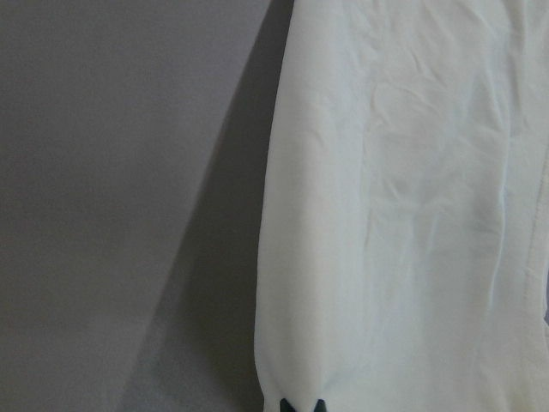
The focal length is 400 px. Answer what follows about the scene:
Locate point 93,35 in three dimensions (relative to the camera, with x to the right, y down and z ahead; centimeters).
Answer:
(-7.7, -7.3, 16.9)

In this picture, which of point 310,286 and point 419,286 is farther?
point 419,286

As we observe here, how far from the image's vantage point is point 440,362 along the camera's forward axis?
264mm

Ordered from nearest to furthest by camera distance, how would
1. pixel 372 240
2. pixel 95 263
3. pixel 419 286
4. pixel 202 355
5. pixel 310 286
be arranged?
pixel 310 286, pixel 95 263, pixel 202 355, pixel 372 240, pixel 419 286

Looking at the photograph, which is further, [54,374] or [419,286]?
[419,286]

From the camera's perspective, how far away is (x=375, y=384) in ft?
0.78

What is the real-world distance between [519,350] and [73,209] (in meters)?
0.32

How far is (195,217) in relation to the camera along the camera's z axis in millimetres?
190

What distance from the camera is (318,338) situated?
141 mm

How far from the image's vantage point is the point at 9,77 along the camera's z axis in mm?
155

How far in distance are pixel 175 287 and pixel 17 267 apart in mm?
64

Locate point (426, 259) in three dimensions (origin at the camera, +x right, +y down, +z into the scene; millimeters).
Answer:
(99, 34, 261)

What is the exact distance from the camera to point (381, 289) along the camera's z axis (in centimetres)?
24.1

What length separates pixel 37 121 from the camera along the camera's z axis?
0.523ft

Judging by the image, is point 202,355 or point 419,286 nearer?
point 202,355

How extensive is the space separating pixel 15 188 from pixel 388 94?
19.6 cm

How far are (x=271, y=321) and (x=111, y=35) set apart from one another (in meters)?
0.14

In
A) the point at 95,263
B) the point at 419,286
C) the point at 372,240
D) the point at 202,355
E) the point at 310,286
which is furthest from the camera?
the point at 419,286

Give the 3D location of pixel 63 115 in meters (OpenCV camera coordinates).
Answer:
(-0.087, -0.038, 0.164)

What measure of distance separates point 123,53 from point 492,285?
0.918 ft

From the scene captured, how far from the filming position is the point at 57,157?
0.16 metres

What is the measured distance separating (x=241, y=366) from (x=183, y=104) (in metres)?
0.13

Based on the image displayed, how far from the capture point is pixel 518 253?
1.005 ft
